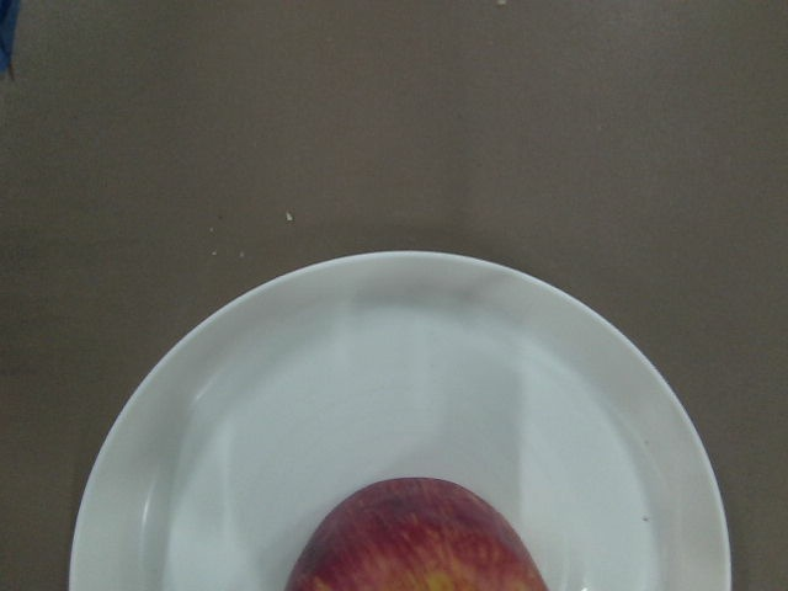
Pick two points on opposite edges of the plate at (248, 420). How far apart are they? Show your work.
Physical size ≈ 17.9 cm
Opposite edges: (116, 421), (691, 421)
Size in pixels = 691 - 116 = 575 px
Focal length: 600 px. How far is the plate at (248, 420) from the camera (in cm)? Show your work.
Depth = focal length * physical size / size in pixels = 600 * 17.9 / 575 = 18.7 cm
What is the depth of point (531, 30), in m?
0.214
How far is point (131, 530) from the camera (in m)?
0.185
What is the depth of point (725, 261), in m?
0.213
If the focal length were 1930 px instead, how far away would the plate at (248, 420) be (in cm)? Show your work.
Depth = focal length * physical size / size in pixels = 1930 * 17.9 / 575 = 60.1 cm
